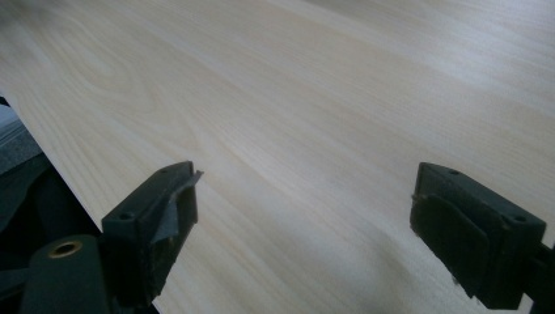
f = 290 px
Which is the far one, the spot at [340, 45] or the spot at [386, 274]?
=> The spot at [340, 45] is more distant.
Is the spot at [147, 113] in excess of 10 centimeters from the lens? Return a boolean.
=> True
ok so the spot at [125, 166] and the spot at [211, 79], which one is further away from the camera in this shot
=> The spot at [211, 79], by depth.
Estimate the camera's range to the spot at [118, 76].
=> The depth is 20.6 centimeters.
